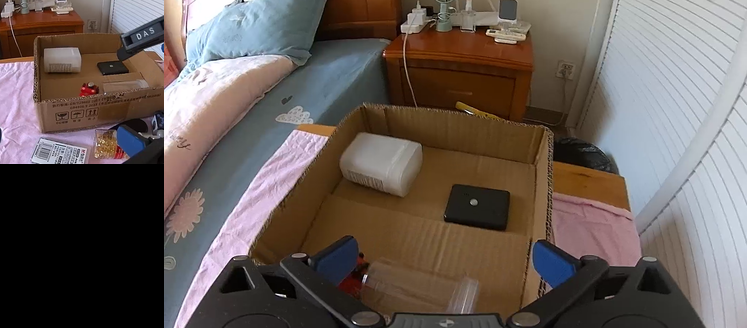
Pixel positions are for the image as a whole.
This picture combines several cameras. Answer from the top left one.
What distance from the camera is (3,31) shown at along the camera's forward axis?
0.841m

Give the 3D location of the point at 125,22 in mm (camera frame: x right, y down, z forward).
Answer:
(306, -399, 1142)

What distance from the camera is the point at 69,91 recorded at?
36.1 centimetres

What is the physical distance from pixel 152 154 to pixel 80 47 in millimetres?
420

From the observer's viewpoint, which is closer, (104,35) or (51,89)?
(51,89)

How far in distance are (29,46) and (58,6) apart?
345 mm

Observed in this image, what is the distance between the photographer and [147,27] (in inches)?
6.70

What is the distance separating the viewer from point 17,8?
97.7 cm

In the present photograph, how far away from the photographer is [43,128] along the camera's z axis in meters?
0.277

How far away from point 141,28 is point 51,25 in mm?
805

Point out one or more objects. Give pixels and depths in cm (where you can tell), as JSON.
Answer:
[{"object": "wooden nightstand", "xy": [41, 24], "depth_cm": 89.0}, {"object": "clear plastic case", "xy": [124, 85]}, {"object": "barcode card", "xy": [60, 156], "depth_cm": 25.0}, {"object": "black disc", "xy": [135, 124]}, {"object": "white container", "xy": [62, 60], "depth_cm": 38.7}, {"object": "black flat box", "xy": [112, 68], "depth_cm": 42.3}]

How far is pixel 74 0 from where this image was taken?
1.236 meters

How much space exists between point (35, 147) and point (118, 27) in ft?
3.819

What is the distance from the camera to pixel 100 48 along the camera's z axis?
493 mm

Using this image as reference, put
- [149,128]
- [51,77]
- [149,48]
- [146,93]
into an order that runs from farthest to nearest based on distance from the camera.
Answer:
1. [149,48]
2. [51,77]
3. [149,128]
4. [146,93]

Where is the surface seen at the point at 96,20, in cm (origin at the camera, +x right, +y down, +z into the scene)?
(12.3, -49.7, 138.4)

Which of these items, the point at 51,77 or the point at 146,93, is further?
the point at 51,77

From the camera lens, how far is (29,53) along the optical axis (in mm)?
972
